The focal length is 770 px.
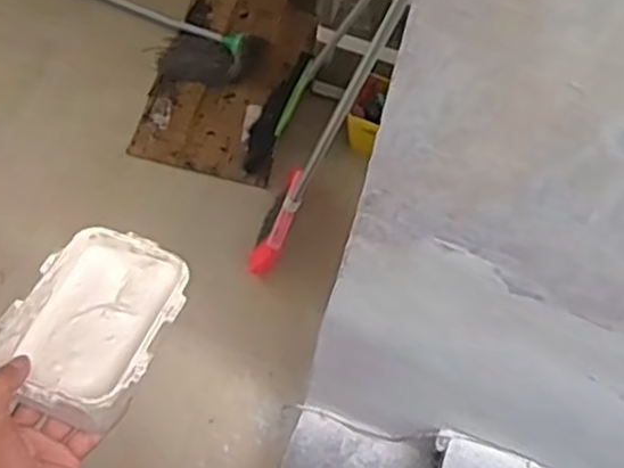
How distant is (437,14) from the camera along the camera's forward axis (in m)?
0.57

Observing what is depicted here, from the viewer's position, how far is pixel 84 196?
200.6cm

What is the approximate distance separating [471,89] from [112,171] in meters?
1.58

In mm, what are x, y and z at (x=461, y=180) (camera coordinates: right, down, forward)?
(144, -53, 751)

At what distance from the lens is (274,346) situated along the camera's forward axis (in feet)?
5.91

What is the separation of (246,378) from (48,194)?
727 mm

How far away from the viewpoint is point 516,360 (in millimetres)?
1365

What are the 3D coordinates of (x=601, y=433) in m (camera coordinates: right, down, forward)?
(0.475, 0.326, 1.324)

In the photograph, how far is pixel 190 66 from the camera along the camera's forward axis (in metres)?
2.15

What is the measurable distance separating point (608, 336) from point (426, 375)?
1.028ft

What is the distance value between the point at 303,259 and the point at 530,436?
2.187 feet

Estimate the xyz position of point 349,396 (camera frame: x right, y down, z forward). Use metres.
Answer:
(0.066, 0.299, 1.448)

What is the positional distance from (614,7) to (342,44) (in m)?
1.41

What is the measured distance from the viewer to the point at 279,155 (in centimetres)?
202.1

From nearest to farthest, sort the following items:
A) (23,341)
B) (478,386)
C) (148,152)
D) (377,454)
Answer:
(23,341) < (478,386) < (377,454) < (148,152)

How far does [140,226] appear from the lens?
198.6 centimetres

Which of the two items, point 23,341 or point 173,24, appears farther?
point 173,24

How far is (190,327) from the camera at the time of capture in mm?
1839

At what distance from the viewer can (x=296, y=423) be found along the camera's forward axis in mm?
1579

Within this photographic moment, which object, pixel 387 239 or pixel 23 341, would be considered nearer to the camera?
pixel 23 341

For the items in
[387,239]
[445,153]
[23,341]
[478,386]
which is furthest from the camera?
[478,386]

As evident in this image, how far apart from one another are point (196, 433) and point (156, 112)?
0.89m

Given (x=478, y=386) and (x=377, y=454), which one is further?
(x=377, y=454)
